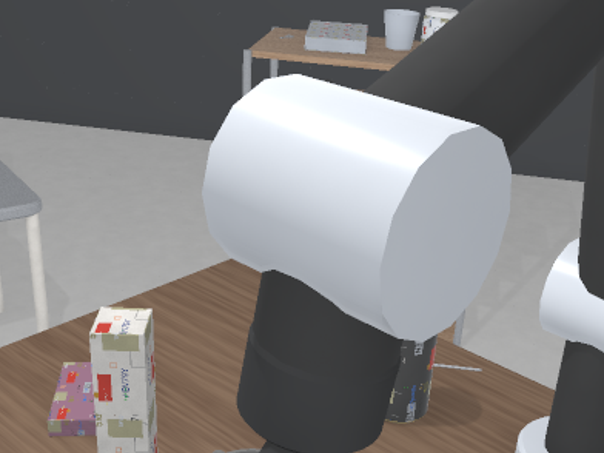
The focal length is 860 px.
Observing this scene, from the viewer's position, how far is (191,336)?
3.453 feet

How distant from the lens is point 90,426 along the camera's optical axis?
2.824ft

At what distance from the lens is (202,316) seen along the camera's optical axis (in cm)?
109.9

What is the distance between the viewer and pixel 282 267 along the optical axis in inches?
14.30

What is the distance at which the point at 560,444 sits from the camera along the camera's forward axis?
0.794m

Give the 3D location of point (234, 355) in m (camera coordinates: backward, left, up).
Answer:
(-1.018, 0.080, -0.153)

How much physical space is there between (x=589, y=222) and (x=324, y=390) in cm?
39.9

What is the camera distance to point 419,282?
0.343 meters

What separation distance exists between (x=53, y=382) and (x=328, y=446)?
63.5 centimetres

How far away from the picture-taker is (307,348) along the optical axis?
0.372 meters

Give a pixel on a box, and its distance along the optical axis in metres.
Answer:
(125, 416), 0.698 metres

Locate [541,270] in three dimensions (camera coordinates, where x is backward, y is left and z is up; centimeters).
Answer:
(-280.1, -79.2, -14.5)

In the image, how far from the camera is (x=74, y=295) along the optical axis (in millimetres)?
2501

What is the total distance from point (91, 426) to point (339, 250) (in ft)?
1.992
